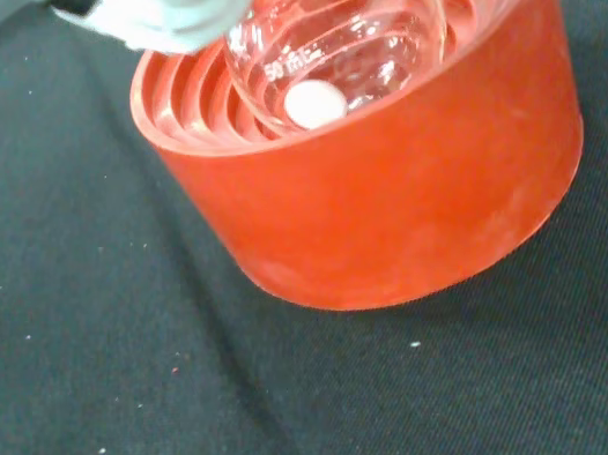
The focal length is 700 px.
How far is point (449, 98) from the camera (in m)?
0.12
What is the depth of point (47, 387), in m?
0.18
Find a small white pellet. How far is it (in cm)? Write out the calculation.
Position in the image: (316, 103)
Edge pixels: (286, 113), (342, 92)
Apparent size = √((342 − 286)² + (113 − 92)²) = 60 px
Real size ≈ 1.3 cm
Distance from the camera = focal length × real size ÷ apparent size = 700 × 1.3 ÷ 60 = 15.2 cm
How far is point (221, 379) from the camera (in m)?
0.16
